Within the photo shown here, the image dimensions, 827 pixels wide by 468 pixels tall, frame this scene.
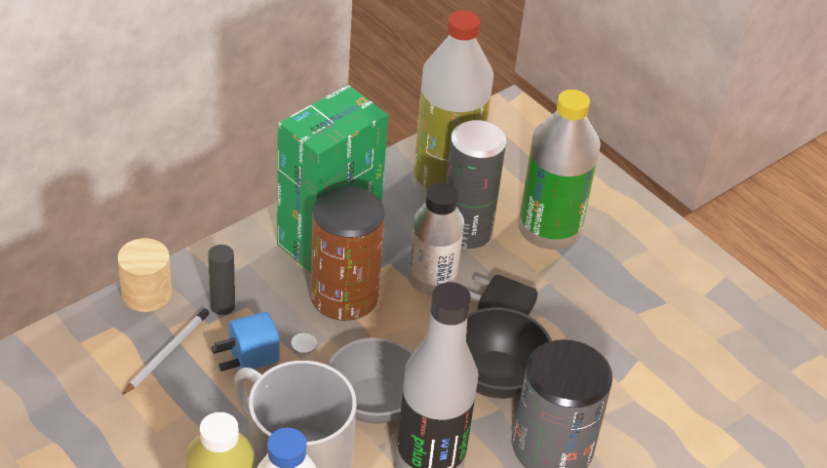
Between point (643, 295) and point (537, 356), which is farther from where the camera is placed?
point (643, 295)

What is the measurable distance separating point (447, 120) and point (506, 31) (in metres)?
1.746

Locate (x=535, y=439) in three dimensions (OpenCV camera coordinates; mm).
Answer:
(105, 177, 1289)

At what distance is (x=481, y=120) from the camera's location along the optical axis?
149.0 centimetres

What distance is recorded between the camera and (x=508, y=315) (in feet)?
4.616

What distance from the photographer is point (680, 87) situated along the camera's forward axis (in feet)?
8.889

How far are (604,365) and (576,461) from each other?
9.4 cm

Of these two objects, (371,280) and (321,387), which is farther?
(371,280)

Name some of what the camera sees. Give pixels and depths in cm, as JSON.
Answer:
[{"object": "bowl", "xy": [502, 348], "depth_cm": 141.6}]

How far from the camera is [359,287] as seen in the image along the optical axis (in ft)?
4.594

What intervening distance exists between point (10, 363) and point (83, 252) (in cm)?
51.5

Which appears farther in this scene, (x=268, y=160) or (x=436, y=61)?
(x=268, y=160)

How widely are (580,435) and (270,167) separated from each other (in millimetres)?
858

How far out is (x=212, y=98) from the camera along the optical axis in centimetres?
186.1

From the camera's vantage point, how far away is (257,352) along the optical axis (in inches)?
53.61

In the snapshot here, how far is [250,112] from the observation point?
75.77 inches

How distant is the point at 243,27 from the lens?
182.1 centimetres

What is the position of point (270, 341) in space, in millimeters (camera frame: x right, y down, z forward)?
(-130, 98, 1360)
